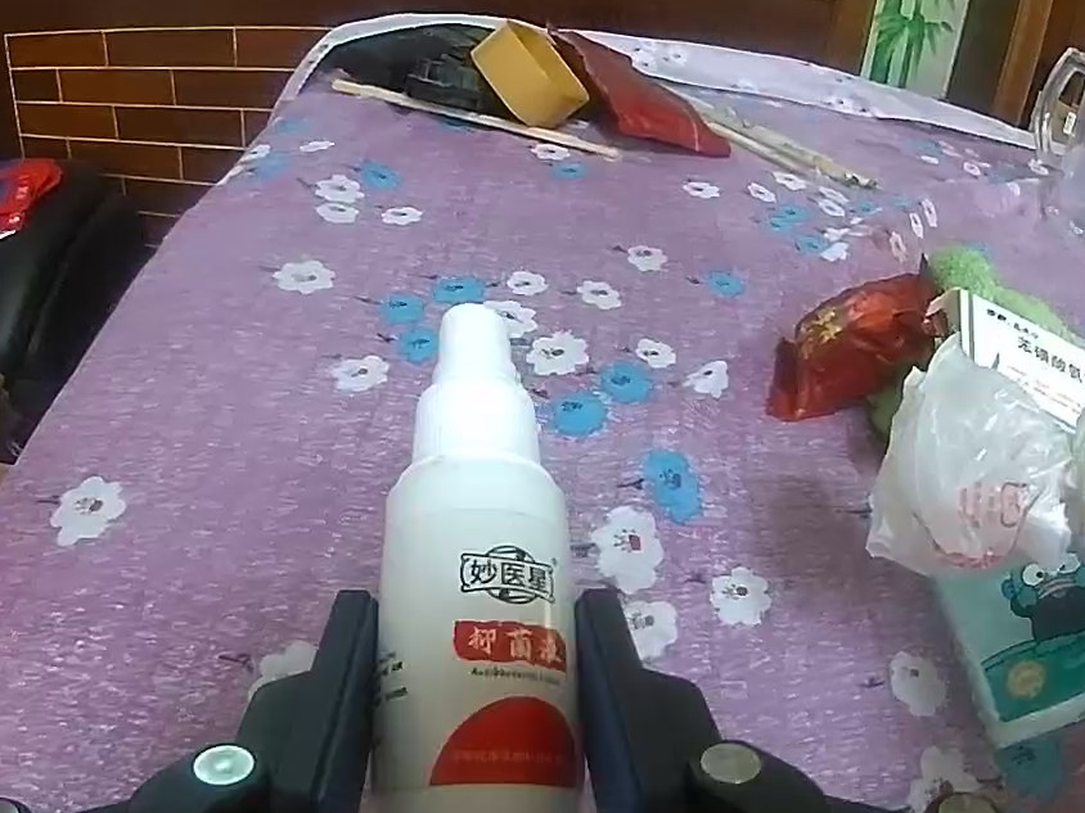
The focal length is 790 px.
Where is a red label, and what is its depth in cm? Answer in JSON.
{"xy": [486, 642], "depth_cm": 10.1}
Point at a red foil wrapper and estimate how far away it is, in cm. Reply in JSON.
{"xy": [865, 335], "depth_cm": 24.6}
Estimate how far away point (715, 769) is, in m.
0.075
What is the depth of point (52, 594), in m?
0.178
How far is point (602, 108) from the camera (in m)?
0.465
